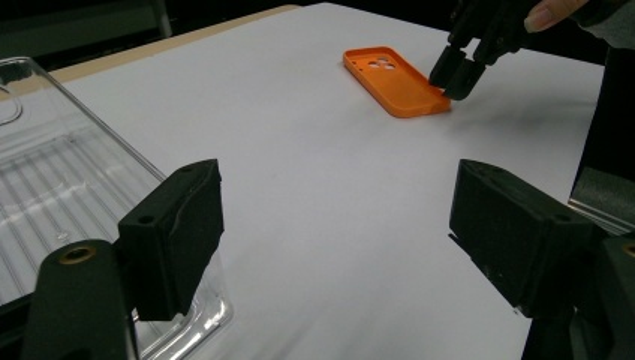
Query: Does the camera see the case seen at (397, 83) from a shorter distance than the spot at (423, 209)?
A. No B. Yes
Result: A
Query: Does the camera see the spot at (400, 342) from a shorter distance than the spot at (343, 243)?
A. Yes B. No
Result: A
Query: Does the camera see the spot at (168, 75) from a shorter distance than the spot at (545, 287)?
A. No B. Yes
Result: A
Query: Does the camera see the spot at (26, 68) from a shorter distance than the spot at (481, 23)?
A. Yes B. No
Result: A
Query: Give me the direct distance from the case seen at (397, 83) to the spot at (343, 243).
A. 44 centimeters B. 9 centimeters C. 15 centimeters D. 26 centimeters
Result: D
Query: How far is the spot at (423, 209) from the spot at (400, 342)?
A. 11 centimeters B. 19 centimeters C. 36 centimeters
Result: A
